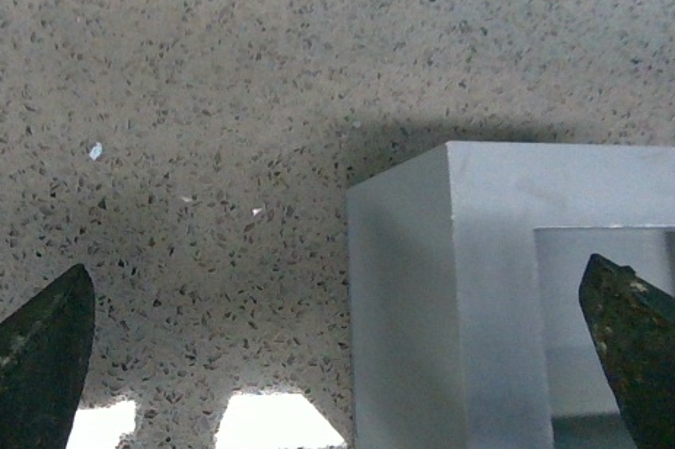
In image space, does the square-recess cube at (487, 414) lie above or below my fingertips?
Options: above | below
below

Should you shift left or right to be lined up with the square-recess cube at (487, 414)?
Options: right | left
right

